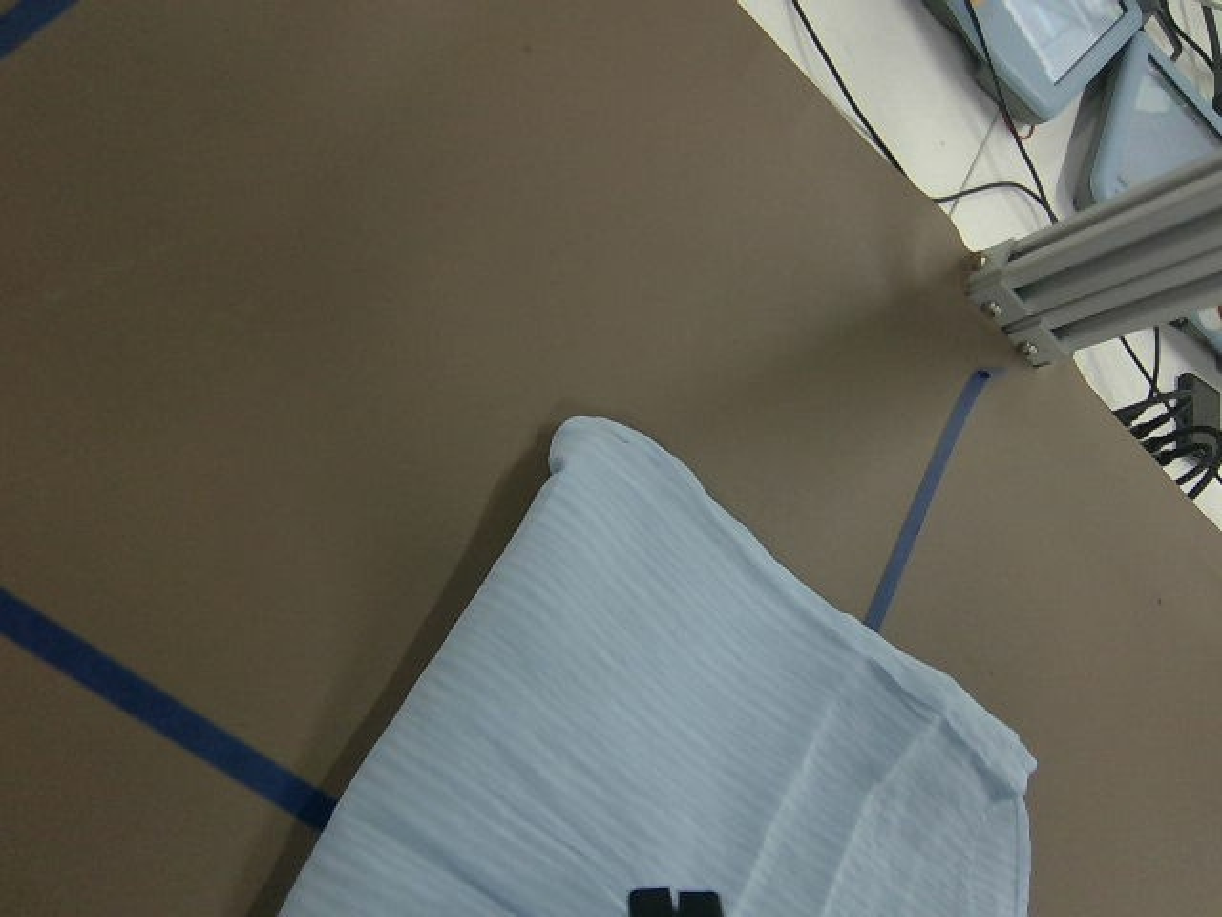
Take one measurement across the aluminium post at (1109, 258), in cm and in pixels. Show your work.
True size ~ 6.5 cm
Edges: (1089, 209), (1139, 329)
Size in the image = sqrt((1139 - 1089)**2 + (329 - 209)**2) = 130 px
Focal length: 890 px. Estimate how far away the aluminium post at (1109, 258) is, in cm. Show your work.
Distance from the camera = focal length * true size / size in the image = 890 * 6.5 / 130 = 44.5 cm
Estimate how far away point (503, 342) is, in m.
0.35
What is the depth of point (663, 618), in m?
0.35
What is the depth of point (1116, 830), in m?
0.47
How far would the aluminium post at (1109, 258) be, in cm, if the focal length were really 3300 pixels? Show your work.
Distance from the camera = focal length * true size / size in the image = 3300 * 6.5 / 130 = 165.0 cm
